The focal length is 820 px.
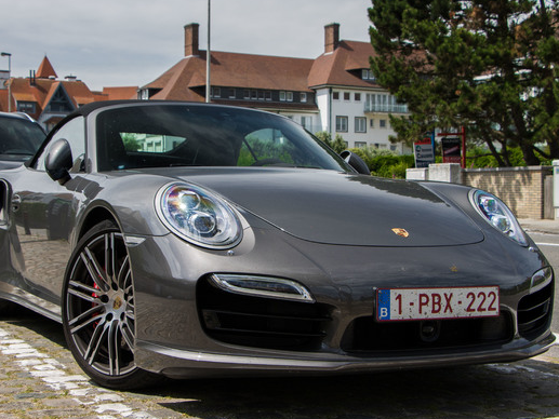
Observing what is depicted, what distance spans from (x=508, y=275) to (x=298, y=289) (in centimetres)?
94

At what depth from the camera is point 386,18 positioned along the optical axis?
108ft

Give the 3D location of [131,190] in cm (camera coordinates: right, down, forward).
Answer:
(-65, -8, 358)

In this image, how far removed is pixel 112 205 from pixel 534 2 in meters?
25.4

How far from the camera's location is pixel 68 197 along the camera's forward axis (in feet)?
13.6

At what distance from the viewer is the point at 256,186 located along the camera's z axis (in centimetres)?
374

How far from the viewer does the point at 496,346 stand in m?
3.30

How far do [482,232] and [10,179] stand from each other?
10.1 ft

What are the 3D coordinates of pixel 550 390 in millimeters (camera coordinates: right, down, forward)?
(1236, 825, 3750)

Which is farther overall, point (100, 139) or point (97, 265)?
point (100, 139)

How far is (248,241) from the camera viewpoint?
10.4 ft

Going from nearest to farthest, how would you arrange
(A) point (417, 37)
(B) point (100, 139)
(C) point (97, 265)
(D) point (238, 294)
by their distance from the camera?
(D) point (238, 294) < (C) point (97, 265) < (B) point (100, 139) < (A) point (417, 37)

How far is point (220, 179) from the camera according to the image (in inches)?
148

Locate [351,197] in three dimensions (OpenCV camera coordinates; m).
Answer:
(0.33, -0.06, 3.76)

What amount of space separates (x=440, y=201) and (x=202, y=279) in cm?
149

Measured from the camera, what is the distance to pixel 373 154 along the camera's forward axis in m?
65.6

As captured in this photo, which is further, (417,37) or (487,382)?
(417,37)

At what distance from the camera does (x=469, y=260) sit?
3354 millimetres

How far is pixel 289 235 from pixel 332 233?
0.63ft

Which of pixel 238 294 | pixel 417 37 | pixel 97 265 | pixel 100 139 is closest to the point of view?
pixel 238 294

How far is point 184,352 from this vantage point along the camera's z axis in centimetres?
307

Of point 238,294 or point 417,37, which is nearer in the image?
point 238,294

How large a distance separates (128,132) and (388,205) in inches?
60.6
